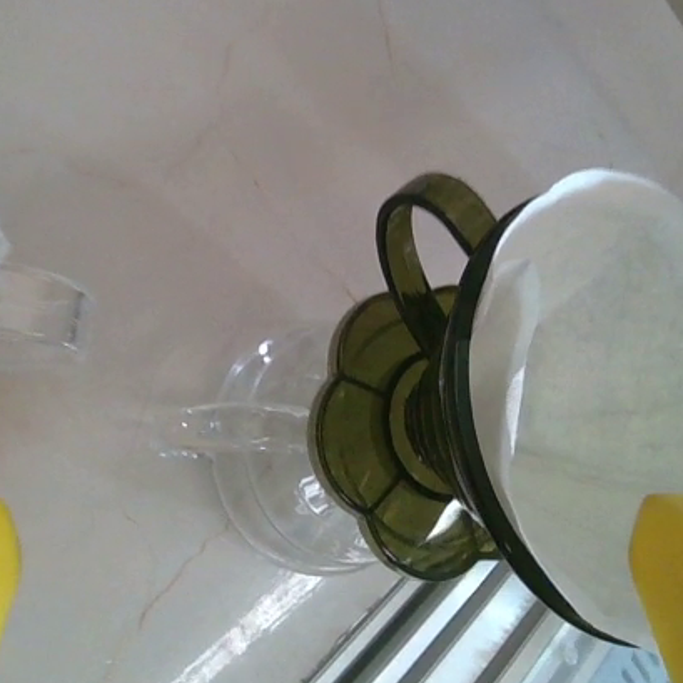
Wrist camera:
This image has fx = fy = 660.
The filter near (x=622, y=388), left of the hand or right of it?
right
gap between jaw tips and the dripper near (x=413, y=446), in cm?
12.0
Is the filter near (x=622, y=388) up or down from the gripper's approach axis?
down
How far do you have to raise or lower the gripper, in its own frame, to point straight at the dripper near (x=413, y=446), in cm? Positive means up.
-6.4
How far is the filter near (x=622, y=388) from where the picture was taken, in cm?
18.5
